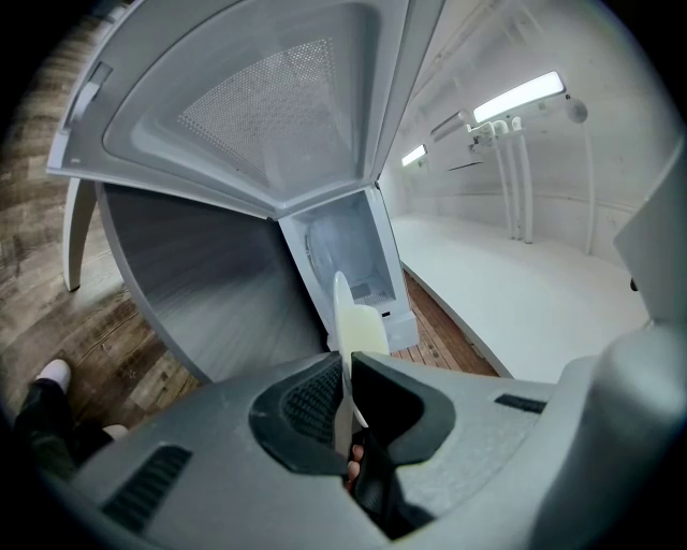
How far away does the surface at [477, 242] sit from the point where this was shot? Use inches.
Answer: Around 65.9 in.
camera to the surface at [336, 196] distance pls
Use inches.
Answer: Roughly 13.0 in.
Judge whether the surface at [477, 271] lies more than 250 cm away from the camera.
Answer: no
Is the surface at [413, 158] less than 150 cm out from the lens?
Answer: no
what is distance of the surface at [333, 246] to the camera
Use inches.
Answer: The surface at [333, 246] sits about 25.9 in away.
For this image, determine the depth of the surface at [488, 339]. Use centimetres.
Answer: 66.6 cm from the camera.
